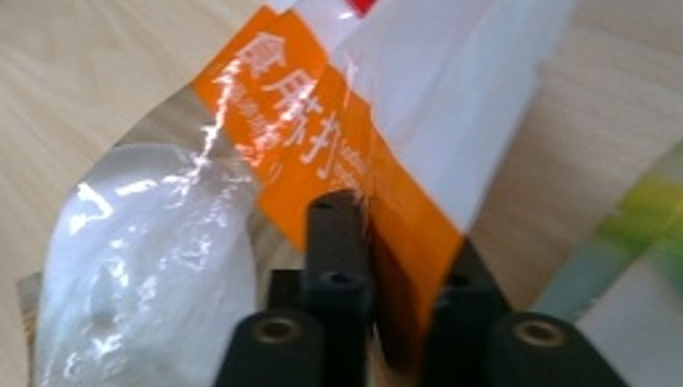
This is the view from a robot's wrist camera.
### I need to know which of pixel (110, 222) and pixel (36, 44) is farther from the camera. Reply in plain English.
That would be pixel (36, 44).

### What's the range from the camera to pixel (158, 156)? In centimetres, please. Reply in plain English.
It's about 15.1 cm away.

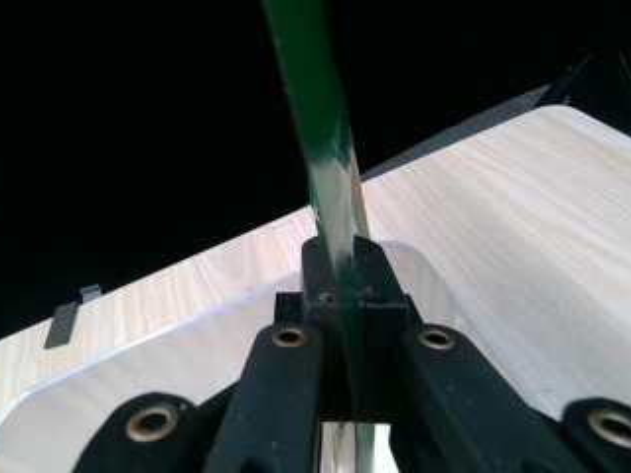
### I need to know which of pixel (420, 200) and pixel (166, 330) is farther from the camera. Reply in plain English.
That would be pixel (420, 200).

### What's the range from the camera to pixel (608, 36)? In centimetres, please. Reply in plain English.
It's about 103.3 cm away.

